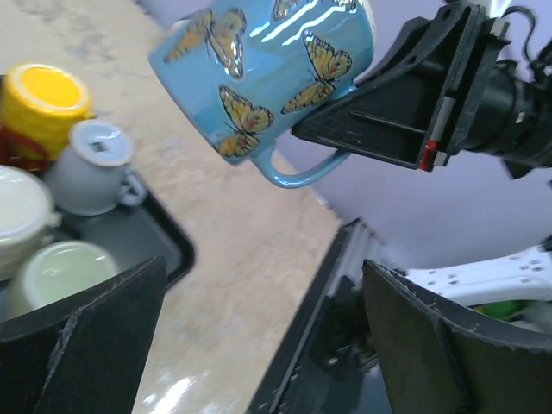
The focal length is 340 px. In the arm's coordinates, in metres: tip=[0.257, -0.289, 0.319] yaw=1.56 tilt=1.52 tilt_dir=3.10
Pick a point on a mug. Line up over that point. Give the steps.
Mug: pixel (92, 178)
Spot straight below the gripper: (109, 386)
Gap right in the picture ≈ -0.091 m
Gap up in the picture ≈ 0.191 m
Picture right, in the arm's axes = (cos(yaw), sin(yaw)) = (cos(1.56), sin(1.56)) = (0.011, 1.000)
Picture up, in the arm's axes = (-sin(yaw), cos(yaw)) = (-1.000, 0.011)
Move = gap right × picture right + gap up × picture up = -0.091 × (0.011, 1.000) + 0.191 × (-1.000, 0.011) = (-0.192, -0.089) m
Target = tip + move = (0.257, -0.289) + (-0.192, -0.089) = (0.065, -0.378) m
Length of the move = √((-0.192)² + (-0.089)²) = 0.212 m
Lined up already (within 0.02 m)? 0.212 ≥ 0.02, so no
